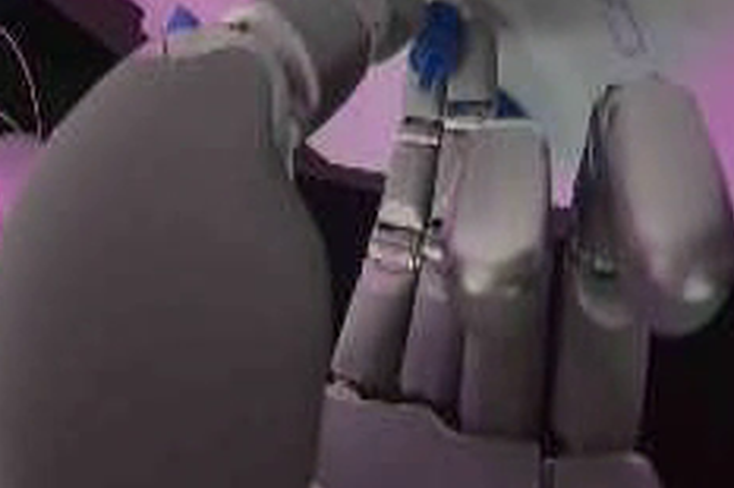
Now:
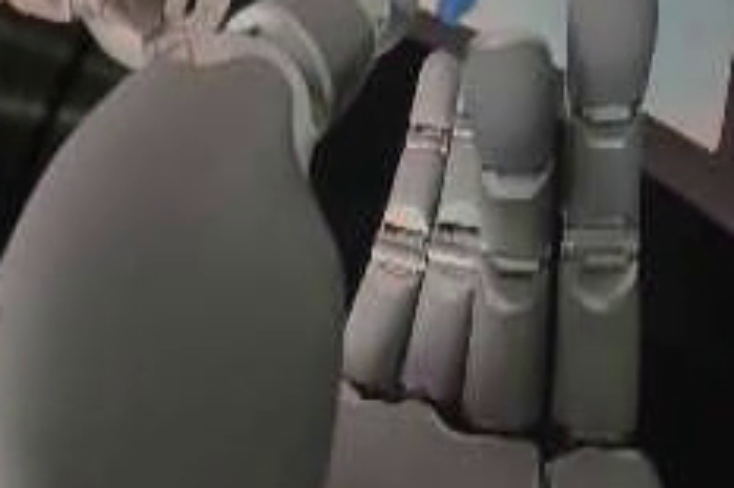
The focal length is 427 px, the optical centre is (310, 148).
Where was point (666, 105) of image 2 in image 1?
out of view
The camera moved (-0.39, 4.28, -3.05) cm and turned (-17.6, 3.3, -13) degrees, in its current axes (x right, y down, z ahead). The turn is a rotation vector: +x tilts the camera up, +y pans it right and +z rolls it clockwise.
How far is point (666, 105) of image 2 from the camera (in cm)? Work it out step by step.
In image 1: out of view, so can't triangulate
Estimated depth ~ 16.3 cm
